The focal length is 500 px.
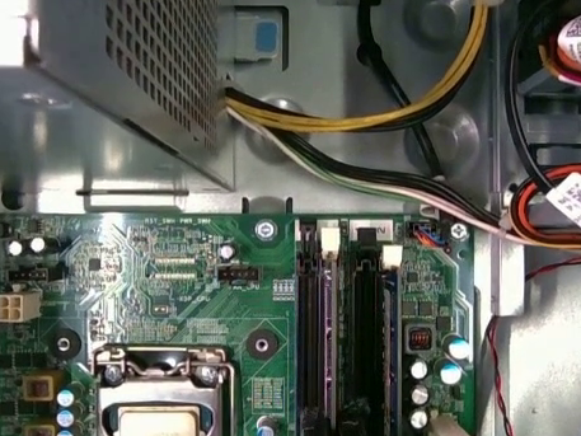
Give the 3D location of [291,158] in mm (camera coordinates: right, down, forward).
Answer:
(1, -24, 201)

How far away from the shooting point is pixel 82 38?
0.204 feet

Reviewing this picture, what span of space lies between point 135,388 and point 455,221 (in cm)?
13.5

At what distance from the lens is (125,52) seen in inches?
3.07

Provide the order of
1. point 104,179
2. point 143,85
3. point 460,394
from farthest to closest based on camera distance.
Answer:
point 460,394 → point 104,179 → point 143,85

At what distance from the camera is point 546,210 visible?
0.16 meters

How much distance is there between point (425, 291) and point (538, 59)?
0.09 metres

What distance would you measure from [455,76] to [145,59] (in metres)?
0.10

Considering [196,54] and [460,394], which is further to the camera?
[460,394]

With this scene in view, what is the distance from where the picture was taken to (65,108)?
0.07 meters

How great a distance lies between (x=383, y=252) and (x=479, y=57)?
9.1 cm

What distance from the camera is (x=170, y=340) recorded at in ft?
0.62

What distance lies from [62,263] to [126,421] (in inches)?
2.50

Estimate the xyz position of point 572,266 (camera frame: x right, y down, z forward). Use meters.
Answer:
(0.116, 0.020, 0.203)

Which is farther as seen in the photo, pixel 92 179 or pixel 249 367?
pixel 249 367

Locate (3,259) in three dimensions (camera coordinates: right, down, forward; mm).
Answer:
(-109, 16, 193)

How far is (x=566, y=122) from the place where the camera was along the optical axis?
19.5cm

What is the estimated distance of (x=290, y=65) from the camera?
20.4 centimetres

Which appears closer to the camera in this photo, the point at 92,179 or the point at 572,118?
the point at 92,179

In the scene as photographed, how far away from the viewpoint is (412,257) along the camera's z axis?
0.19m

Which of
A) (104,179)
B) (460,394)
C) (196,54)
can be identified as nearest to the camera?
(196,54)

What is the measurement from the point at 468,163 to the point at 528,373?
0.09 metres

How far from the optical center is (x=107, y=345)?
189 mm
